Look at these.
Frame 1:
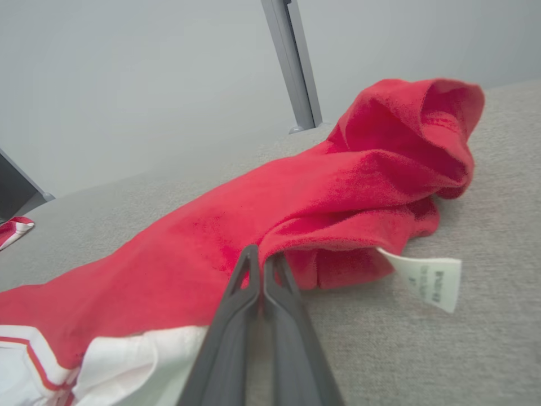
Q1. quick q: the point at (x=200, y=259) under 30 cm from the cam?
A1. yes

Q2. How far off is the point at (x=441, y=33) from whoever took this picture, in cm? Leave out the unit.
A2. 50.3

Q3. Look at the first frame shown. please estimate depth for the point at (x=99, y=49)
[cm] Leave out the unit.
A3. 63.6

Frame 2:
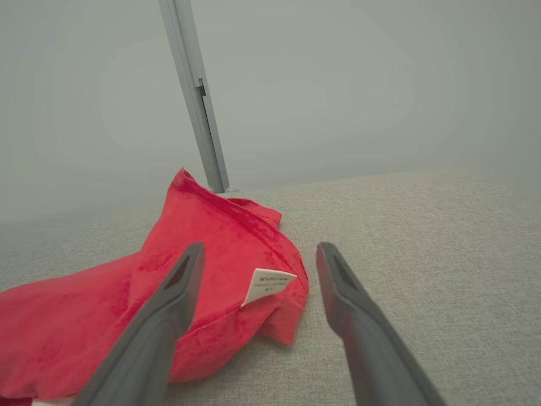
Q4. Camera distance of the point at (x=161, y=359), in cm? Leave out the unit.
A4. 6.4

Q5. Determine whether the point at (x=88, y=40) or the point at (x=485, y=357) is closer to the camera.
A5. point at (x=485, y=357)

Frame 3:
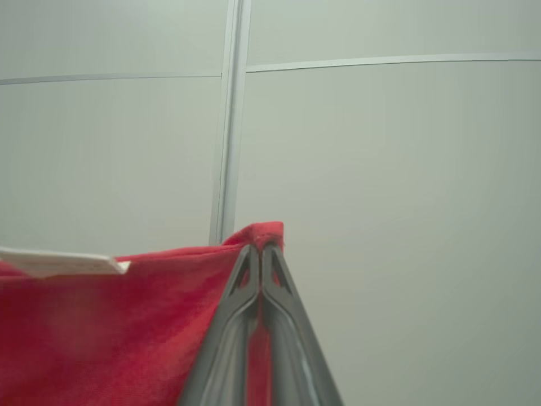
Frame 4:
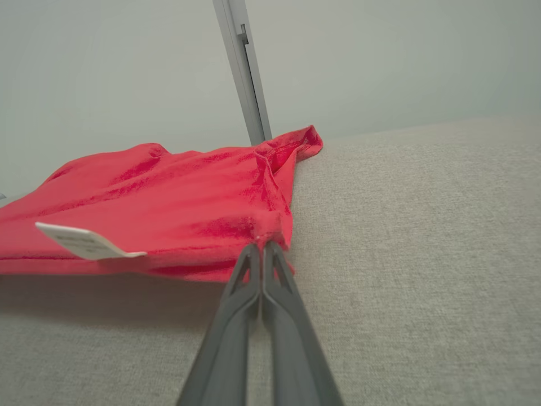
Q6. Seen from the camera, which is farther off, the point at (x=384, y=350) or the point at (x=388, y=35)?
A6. point at (x=388, y=35)

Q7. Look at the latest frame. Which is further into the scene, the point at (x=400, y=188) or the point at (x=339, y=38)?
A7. point at (x=339, y=38)

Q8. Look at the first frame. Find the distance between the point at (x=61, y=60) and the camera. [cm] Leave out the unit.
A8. 66.8

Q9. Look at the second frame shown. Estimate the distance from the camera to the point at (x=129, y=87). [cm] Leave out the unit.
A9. 64.6

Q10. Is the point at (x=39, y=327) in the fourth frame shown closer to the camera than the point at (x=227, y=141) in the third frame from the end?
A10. yes

